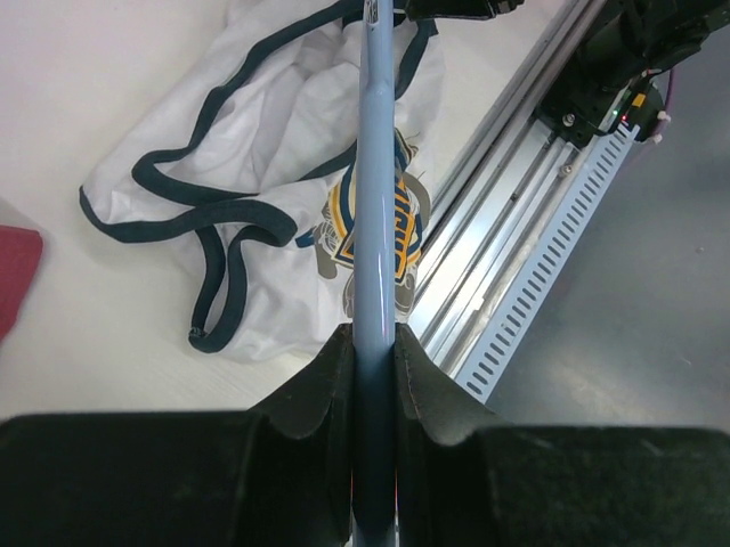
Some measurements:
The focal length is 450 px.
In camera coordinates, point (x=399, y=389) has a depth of 9 cm.
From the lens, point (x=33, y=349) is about 33 cm away.
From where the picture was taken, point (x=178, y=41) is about 38 cm away.
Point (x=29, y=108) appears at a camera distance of 35 cm.
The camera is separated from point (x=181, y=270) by 36 cm.
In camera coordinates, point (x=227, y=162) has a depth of 34 cm.
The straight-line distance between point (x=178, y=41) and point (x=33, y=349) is 28 cm.
